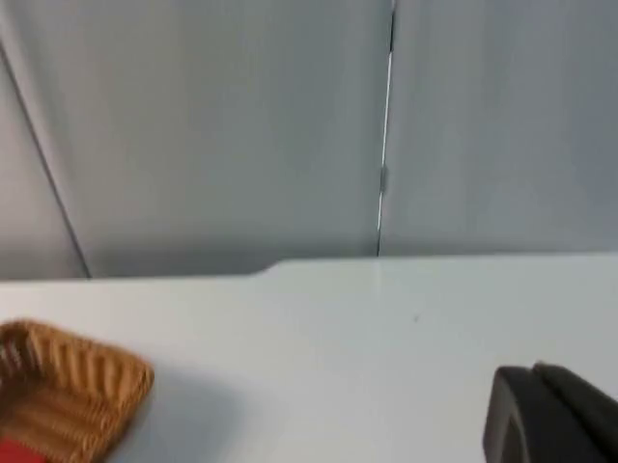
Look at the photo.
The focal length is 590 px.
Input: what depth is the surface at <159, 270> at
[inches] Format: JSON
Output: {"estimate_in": 32.2}
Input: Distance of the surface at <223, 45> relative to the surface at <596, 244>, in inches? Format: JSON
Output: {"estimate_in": 21.2}
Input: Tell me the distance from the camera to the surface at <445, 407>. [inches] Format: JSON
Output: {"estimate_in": 23.0}
